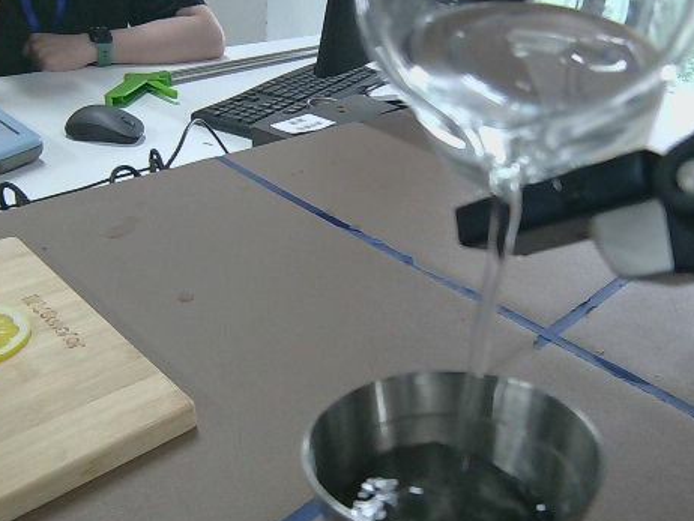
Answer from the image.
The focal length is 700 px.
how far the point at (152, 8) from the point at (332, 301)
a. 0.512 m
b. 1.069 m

b. 1.069 m

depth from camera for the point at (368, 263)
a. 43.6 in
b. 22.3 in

b. 22.3 in

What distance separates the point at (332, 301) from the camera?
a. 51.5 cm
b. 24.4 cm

a. 51.5 cm

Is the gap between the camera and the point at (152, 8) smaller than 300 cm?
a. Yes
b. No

a. Yes

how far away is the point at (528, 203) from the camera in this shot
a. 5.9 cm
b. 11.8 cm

b. 11.8 cm

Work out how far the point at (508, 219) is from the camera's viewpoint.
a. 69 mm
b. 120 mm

b. 120 mm

